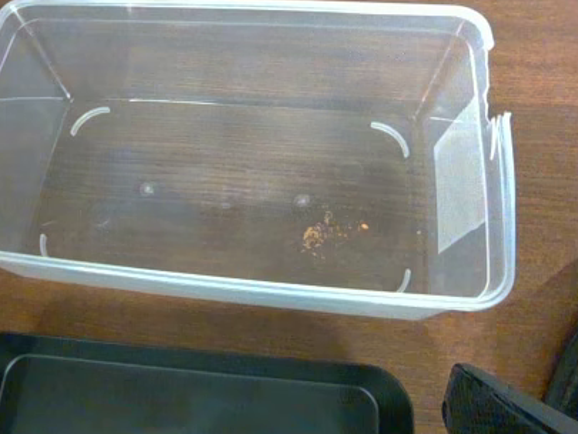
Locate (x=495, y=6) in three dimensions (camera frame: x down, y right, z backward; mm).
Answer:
(-182, 176, -430)

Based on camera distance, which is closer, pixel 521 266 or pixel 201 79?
pixel 521 266

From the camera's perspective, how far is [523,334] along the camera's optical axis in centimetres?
31.8

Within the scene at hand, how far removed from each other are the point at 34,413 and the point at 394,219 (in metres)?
0.282

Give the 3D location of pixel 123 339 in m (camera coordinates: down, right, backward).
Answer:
(0.084, -0.115, -0.306)

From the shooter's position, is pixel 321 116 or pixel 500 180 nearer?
pixel 500 180

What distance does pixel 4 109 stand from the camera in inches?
11.73

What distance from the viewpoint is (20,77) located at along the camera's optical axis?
312mm

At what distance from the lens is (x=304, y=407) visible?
0.293 metres

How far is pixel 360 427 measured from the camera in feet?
0.952

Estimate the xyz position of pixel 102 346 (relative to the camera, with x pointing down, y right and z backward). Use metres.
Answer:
(0.085, -0.124, -0.290)

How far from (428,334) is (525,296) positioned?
71 millimetres

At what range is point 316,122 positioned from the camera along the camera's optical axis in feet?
1.236

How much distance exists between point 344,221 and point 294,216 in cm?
3.6

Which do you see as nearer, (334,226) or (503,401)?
(503,401)

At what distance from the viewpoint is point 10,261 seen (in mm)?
228

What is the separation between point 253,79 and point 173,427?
256 millimetres

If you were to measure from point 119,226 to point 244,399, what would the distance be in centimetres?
15.6

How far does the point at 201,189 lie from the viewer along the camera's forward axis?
0.353 meters

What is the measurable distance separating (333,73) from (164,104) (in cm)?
14.0

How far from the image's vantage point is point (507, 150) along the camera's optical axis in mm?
256

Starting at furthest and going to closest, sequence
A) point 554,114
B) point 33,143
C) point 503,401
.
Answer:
point 554,114
point 33,143
point 503,401

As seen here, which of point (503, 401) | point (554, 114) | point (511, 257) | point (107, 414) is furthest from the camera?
point (554, 114)
